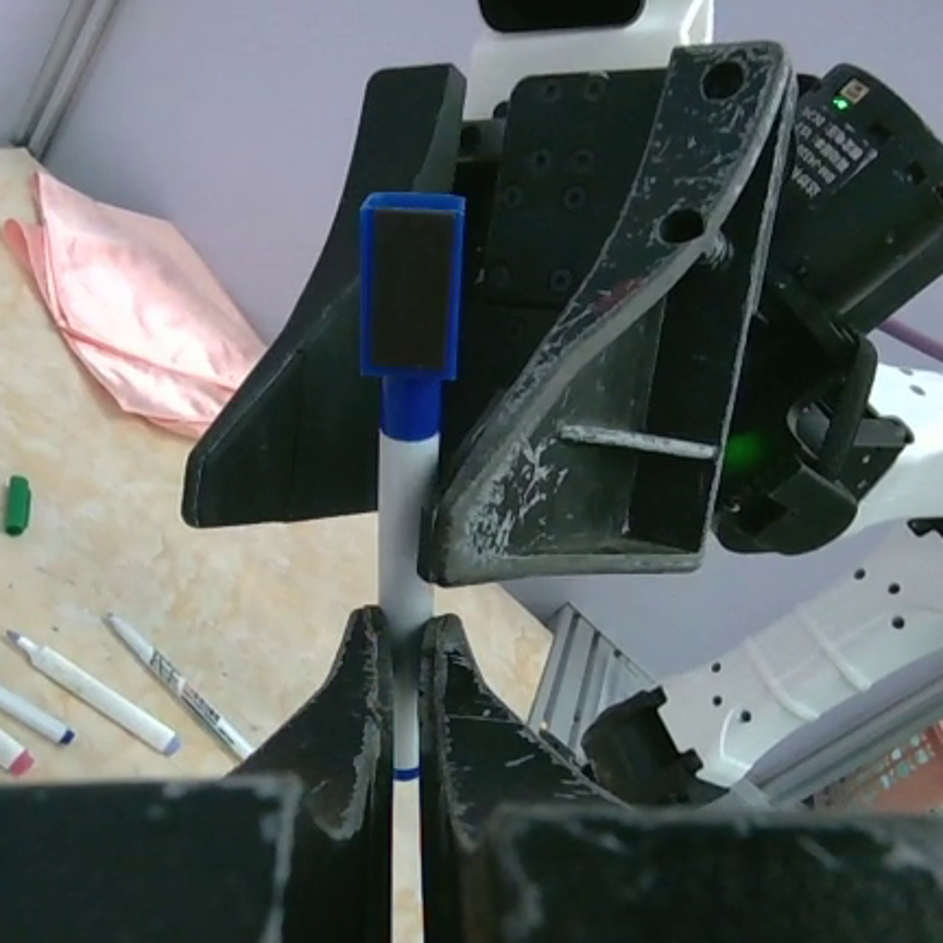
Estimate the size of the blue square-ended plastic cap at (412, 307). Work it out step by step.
Physical size ~ 2.4 cm
Opposite edges: (412, 193), (412, 376)
Apparent size = 376 - 193 = 183 px
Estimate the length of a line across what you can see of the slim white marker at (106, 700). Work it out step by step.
Physical size ~ 11.2 cm
Opposite edges: (6, 633), (178, 749)
Apparent size = sqrt((178 - 6)**2 + (749 - 633)**2) = 207 px
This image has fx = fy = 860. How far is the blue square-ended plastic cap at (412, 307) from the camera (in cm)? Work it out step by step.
Distance = focal length * physical size / apparent size = 860 * 2.4 / 183 = 11.3 cm
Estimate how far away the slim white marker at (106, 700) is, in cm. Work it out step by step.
Distance = focal length * physical size / apparent size = 860 * 11.2 / 207 = 46.5 cm
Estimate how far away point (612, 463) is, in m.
0.16
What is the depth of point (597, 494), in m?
0.16
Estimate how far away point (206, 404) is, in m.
0.72
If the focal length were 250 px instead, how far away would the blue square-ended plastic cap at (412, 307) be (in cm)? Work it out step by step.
Distance = focal length * physical size / apparent size = 250 * 2.4 / 183 = 3.3 cm
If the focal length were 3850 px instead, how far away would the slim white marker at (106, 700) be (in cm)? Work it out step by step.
Distance = focal length * physical size / apparent size = 3850 * 11.2 / 207 = 208.3 cm
